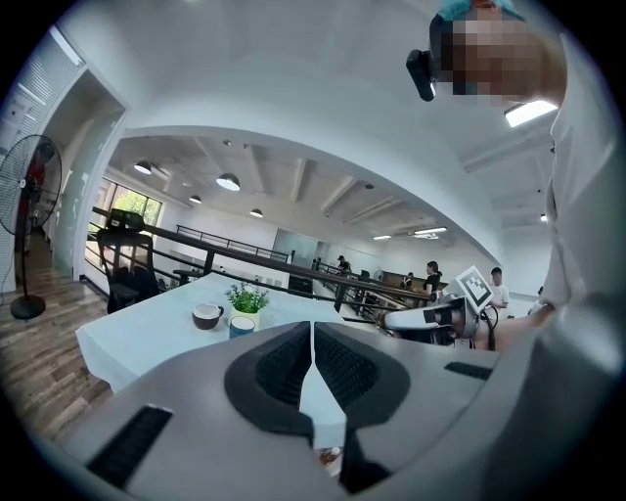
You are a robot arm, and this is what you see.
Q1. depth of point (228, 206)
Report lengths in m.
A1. roughly 5.607m

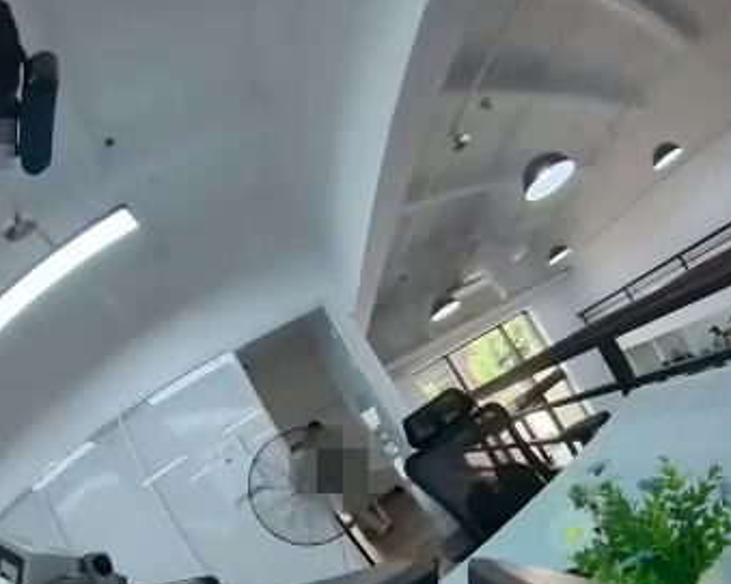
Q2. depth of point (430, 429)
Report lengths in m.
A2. roughly 1.365m

